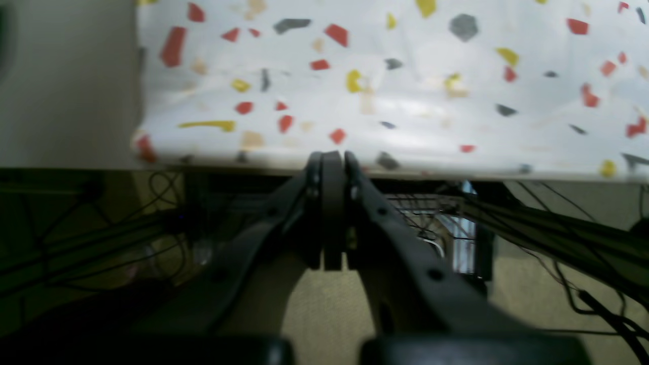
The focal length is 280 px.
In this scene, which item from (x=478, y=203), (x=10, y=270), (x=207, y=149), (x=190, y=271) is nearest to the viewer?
(x=207, y=149)

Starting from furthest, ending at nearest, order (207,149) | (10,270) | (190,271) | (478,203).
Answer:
(190,271)
(478,203)
(10,270)
(207,149)

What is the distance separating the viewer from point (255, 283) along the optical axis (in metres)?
0.066

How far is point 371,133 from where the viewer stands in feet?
0.450

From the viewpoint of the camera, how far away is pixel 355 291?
95.3 centimetres

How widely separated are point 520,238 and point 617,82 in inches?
18.25

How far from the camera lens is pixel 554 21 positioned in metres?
0.139

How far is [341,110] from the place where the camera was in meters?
0.143

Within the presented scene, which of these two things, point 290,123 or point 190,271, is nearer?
point 290,123

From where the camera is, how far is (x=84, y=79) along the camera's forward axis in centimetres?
15.9

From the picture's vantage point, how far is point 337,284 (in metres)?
0.959

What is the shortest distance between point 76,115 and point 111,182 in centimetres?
100.6

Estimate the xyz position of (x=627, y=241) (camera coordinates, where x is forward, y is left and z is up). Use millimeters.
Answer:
(328, -363, -68)

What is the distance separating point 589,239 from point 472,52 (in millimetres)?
399

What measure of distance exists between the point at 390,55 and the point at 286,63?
0.055m

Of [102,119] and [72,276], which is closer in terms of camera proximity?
[102,119]

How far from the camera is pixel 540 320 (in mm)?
918

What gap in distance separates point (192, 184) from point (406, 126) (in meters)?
0.918

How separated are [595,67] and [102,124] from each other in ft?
0.893

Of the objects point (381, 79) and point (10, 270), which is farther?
point (10, 270)

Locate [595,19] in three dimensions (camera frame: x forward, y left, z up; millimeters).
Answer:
(138, -136, 86)

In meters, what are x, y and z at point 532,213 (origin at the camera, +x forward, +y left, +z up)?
(0.493, -0.366, -0.051)

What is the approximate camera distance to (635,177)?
0.132 meters
